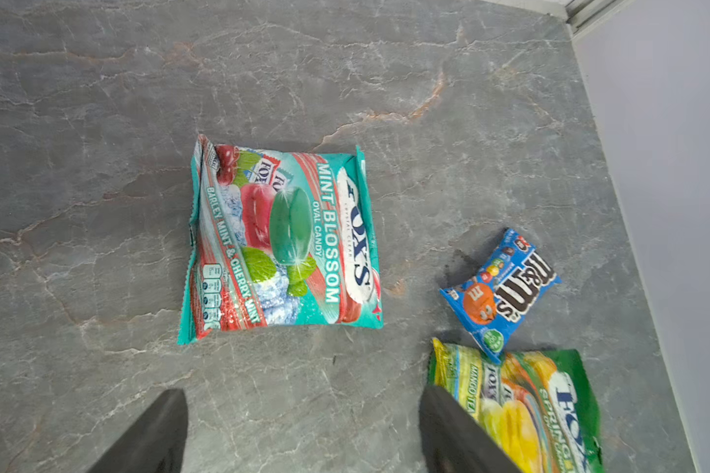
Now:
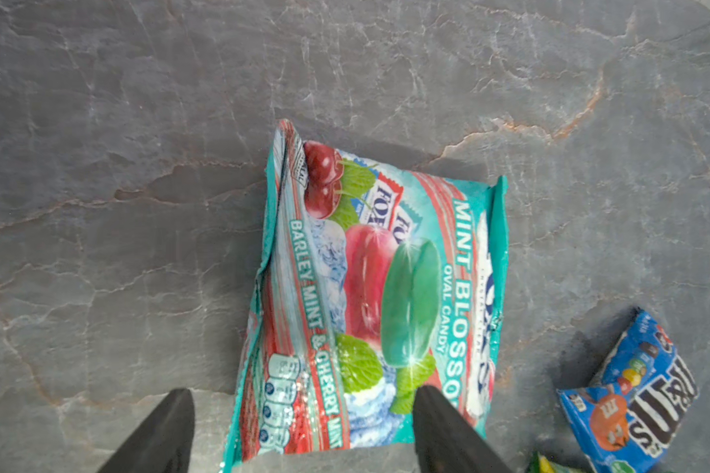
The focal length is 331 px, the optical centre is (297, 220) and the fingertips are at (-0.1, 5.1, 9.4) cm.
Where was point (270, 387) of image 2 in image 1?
[205, 284]
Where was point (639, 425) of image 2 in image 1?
[503, 303]
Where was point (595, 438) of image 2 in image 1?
[469, 317]
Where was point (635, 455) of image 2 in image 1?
[501, 323]
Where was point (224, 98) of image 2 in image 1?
[165, 130]
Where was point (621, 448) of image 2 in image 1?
[491, 321]
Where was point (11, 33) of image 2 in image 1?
[35, 116]
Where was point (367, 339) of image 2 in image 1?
[262, 248]
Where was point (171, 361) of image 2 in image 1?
[149, 293]
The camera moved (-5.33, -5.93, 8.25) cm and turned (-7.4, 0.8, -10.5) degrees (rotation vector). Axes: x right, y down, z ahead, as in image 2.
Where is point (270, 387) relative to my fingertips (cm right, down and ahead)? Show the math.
In image 1: (205, 284)
Lens distortion: small
With the camera's turn undone = (205, 284) rotated by (7.4, -0.8, 10.5) degrees = (195, 223)
Disparity in y = 223 - 387 = -164 px
Pixels from centre = 223 - 220 = 3 px
Depth = (focal length × move down - pixels from centre × move ahead) / disparity = (331 × (-5.93) - 3 × 8.25) / (-164) = (-1962.83 - 24.75) / (-164) = -1987.58 / (-164) = 12.1 cm
Right of the camera ≈ -1.0 cm
Down from the camera ≈ 5.7 cm
From the fingertips = (right, down, depth) - fingertips = (-1.0, 5.7, 12.1) - (-0.1, 5.1, 9.4) = (-0.9, 0.6, 2.7) cm
Between the fingers? no
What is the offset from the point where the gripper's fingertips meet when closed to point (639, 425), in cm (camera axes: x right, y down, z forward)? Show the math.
In image 1: (503, 303)
Lens distortion: small
With the camera's turn undone = (503, 303) rotated by (7.4, -0.8, 10.5) degrees = (477, 293)
Disparity in x = 477 - 639 = -162 px
Pixels from centre = 477 - 297 = 180 px
Depth = (focal length × move right - pixels from centre × move ahead) / disparity = (331 × (-5.33) - 180 × 8.25) / (-162) = (-1764.23 - 1485) / (-162) = -3249.23 / (-162) = 20.1 cm
Right of the camera ≈ 20.9 cm
Down from the camera ≈ 11.8 cm
From the fingertips = (right, down, depth) - fingertips = (20.9, 11.8, 20.1) - (-0.1, 5.1, 9.4) = (21.0, 6.7, 10.7) cm
Between the fingers? no
